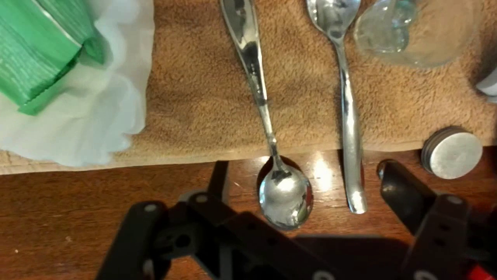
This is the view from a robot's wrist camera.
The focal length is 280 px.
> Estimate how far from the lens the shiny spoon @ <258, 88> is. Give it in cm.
Around 20.9 cm.
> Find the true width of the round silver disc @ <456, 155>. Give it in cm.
About 4.5 cm across.
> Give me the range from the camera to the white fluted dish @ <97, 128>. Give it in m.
I'd estimate 0.178 m.
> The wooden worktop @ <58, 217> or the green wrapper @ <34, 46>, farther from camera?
I think the wooden worktop.
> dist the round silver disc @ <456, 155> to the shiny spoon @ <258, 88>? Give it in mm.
That's roughly 169 mm.
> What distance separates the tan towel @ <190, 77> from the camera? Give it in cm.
The camera is 20.8 cm from the tan towel @ <190, 77>.
